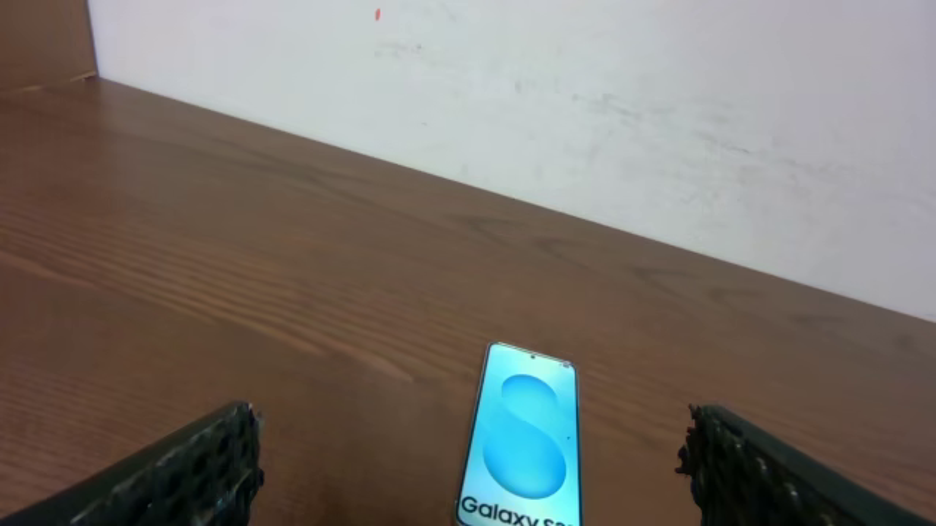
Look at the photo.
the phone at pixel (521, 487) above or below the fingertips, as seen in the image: below
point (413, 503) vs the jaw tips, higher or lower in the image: lower
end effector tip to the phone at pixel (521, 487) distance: 19.4 cm
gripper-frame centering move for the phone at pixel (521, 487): right 2.9 cm, then down 15.6 cm
